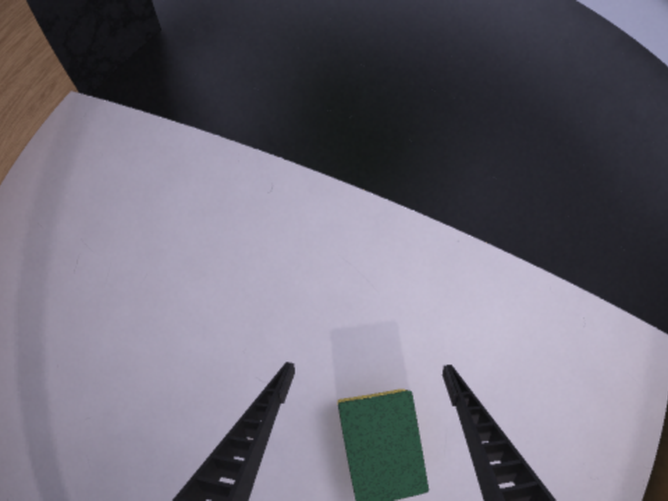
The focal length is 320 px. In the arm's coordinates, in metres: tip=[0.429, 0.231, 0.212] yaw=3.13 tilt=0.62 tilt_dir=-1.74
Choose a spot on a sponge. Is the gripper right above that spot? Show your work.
Sponge: at (383, 446)
Spot straight below the gripper: (352, 370)
Error right in the picture ≈ 0.024 m
Error up in the picture ≈ -0.061 m
Picture right, in the arm's axes = (cos(yaw), sin(yaw)) = (cos(3.13), sin(3.13)) = (-1.000, 0.012)
Picture up, in the arm's axes = (-sin(yaw), cos(yaw)) = (-0.012, -1.000)
Move = error right × picture right + error up × picture up = 0.024 × (-1.000, 0.012) + (-0.061) × (-0.012, -1.000) = (-0.023, 0.061) m
Target = tip + move = (0.429, 0.231) + (-0.023, 0.061) = (0.406, 0.292) m
Distance to move = √((-0.023)² + 0.061²) = 0.065 m
Lined up (within 0.02 m)? 0.065 ≥ 0.02, so no
